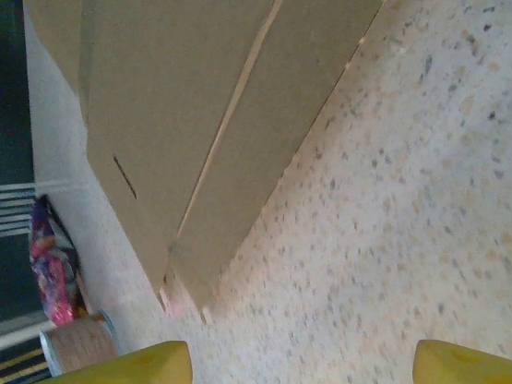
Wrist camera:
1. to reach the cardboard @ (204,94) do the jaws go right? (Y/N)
N
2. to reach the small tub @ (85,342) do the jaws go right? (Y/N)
N
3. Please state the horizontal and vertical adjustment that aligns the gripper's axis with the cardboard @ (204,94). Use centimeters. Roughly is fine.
4 centimeters left, then 5 centimeters up
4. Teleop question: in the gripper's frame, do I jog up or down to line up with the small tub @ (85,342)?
down
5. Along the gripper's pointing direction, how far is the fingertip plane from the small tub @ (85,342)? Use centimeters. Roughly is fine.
23 centimeters
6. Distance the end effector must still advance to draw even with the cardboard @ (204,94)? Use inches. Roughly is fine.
4 inches
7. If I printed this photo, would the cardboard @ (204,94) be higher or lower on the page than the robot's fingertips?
higher
